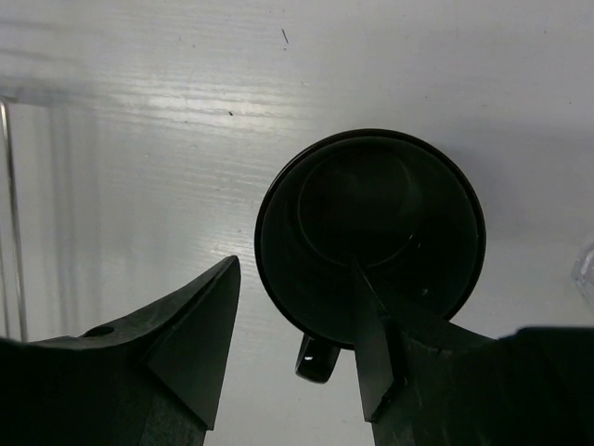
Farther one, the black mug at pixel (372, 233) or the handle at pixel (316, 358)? black mug
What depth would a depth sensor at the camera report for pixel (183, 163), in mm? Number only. 230
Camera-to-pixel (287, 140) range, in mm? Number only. 221
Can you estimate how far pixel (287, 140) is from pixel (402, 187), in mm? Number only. 74
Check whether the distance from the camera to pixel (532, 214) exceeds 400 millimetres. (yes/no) no
